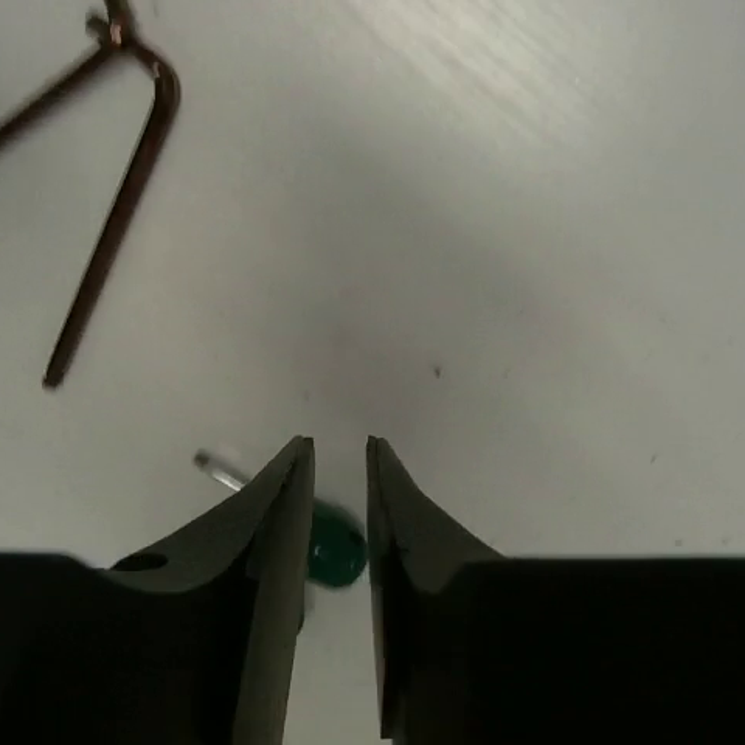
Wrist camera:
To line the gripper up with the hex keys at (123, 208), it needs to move 4 inches left.
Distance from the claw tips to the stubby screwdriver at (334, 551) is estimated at 6 inches.
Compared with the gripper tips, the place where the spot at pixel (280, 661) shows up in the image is lower.
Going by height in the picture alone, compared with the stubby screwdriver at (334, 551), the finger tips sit higher.
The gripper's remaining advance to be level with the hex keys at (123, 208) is 5 inches.
